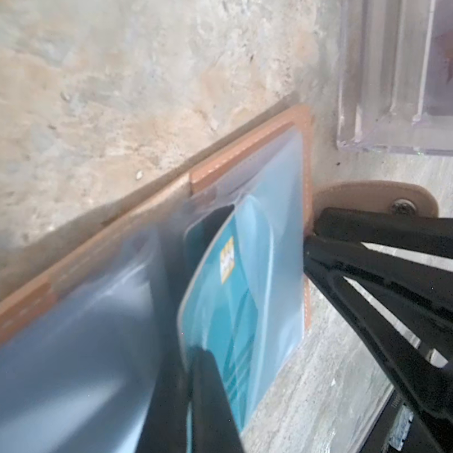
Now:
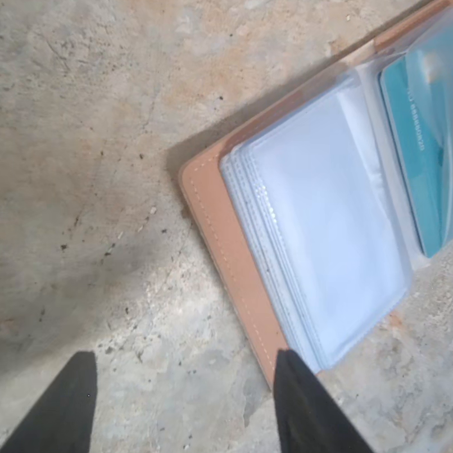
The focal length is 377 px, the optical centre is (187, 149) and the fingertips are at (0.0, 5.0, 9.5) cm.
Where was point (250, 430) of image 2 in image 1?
out of view
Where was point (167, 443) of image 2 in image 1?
out of view
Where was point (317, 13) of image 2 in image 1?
[80, 182]
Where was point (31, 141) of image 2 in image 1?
out of view
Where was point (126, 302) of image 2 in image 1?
out of view
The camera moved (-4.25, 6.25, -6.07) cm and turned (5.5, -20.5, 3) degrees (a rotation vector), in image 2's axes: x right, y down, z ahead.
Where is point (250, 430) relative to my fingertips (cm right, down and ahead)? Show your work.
Same point in image 1: out of view, so can't triangulate
Depth by eye ≈ 14.6 cm
Right of the camera ≈ 2.5 cm
Down from the camera ≈ 10.2 cm
From the fingertips = (right, down, depth) − fingertips = (2.5, 10.2, 14.6) − (0.0, 5.0, 9.5) = (2.5, 5.2, 5.1) cm
Between the fingers? no
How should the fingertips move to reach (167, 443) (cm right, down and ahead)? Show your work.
Same point in image 1: out of view, so can't triangulate
Depth by eye ≈ 13.2 cm
Right of the camera ≈ -0.7 cm
Down from the camera ≈ 9.6 cm
From the fingertips = (right, down, depth) − fingertips = (-0.7, 9.6, 13.2) − (0.0, 5.0, 9.5) = (-0.7, 4.6, 3.7) cm
Between the fingers? no
